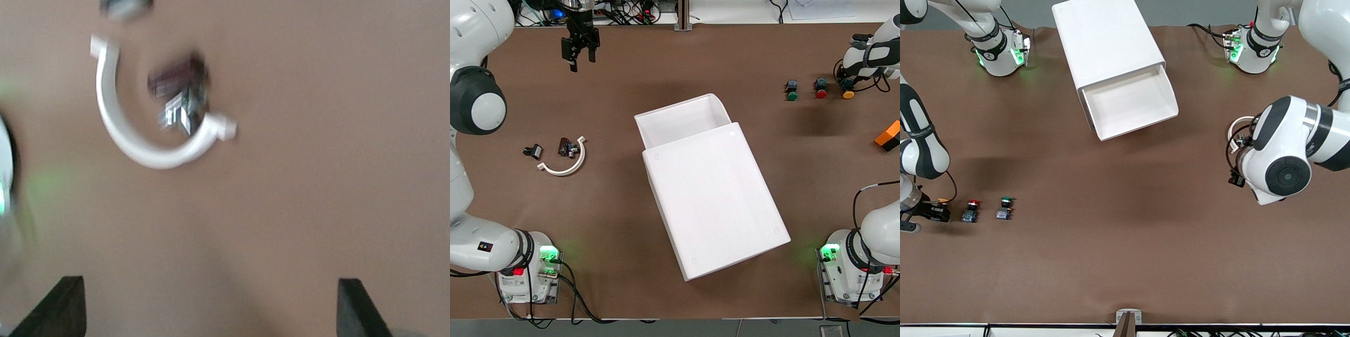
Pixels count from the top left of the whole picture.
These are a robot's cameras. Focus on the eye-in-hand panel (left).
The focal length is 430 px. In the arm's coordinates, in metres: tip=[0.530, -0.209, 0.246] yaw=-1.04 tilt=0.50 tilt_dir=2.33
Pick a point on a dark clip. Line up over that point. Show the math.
Dark clip: pixel (180, 85)
Where the gripper would land: (360, 157)
Gap right in the picture ≈ -0.177 m
Gap up in the picture ≈ 0.063 m
Picture right, in the arm's axes = (cos(yaw), sin(yaw)) = (cos(-1.04), sin(-1.04)) = (0.506, -0.862)
Picture up, in the arm's axes = (-sin(yaw), cos(yaw)) = (0.862, 0.506)
Move = gap right * picture right + gap up * picture up = -0.177 * (0.506, -0.862) + 0.063 * (0.862, 0.506) = (-0.035, 0.184) m
Goal = tip + move = (0.530, -0.209) + (-0.035, 0.184) = (0.495, -0.025) m
Distance to move = sqrt((-0.035)^2 + 0.184^2) = 0.187 m
Lined up before moving (within 0.02 m)? 0.187 >= 0.02, so no
